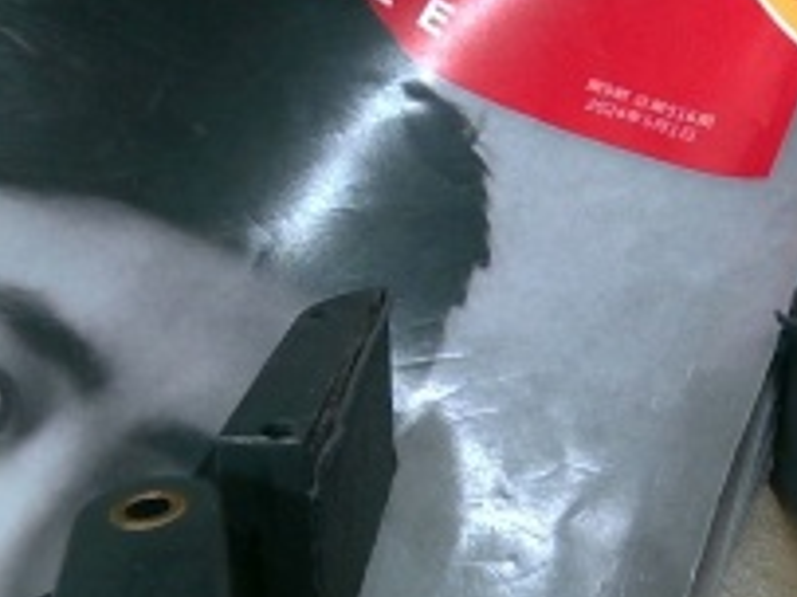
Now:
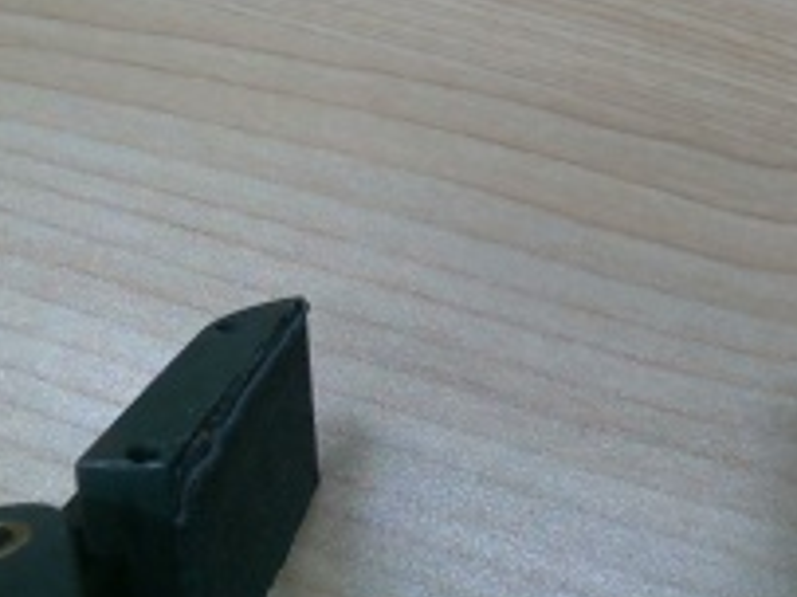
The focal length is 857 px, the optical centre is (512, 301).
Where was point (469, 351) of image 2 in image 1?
out of view
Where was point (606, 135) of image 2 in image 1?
out of view
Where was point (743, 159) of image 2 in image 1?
out of view
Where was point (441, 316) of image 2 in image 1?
out of view
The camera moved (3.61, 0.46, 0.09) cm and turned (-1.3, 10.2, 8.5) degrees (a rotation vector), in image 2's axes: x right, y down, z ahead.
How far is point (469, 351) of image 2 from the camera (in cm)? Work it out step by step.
Same point in image 1: out of view, so can't triangulate
Estimated depth ≈ 11.4 cm
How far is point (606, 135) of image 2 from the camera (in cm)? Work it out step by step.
Same point in image 1: out of view, so can't triangulate
Estimated depth ≈ 13.2 cm
